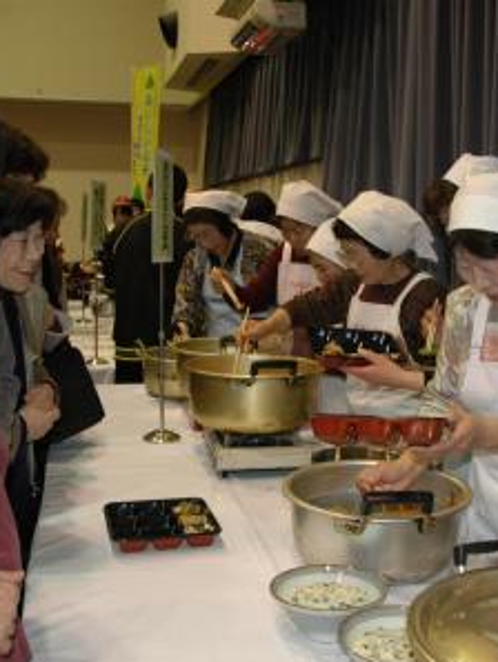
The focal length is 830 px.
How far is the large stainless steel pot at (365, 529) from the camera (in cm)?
119.4
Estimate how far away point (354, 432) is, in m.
1.632
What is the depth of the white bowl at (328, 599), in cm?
116.9
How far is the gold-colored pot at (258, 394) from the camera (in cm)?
170.4
